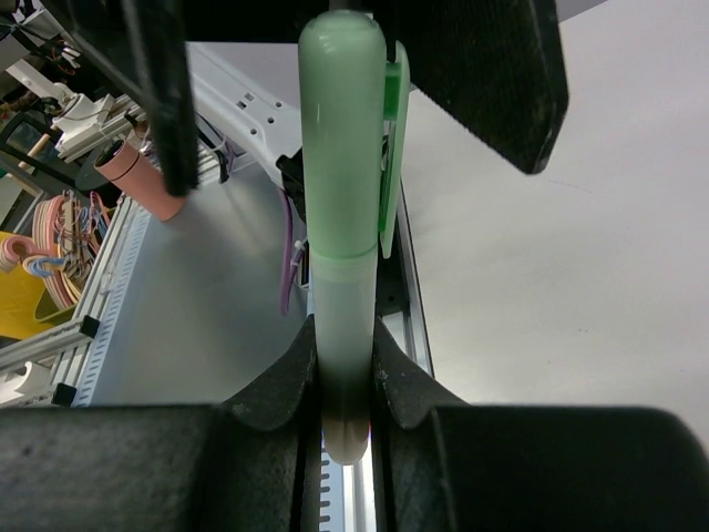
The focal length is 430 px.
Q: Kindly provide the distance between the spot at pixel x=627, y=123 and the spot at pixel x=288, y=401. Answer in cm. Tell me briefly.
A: Roughly 47.7 centimetres in a straight line.
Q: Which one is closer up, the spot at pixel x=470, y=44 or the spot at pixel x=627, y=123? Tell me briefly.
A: The spot at pixel x=470, y=44 is closer to the camera.
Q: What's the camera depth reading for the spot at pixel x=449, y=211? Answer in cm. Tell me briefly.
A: I'd estimate 46.9 centimetres.
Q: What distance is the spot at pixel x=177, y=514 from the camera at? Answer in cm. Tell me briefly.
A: I'd say 3.1 centimetres.
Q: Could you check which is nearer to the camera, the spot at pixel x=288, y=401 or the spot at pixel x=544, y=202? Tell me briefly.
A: That's the spot at pixel x=288, y=401.
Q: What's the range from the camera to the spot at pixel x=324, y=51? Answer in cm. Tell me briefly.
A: 6.3 centimetres.
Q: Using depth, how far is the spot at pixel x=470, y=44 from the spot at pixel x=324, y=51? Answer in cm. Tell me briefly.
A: ~2.4 centimetres
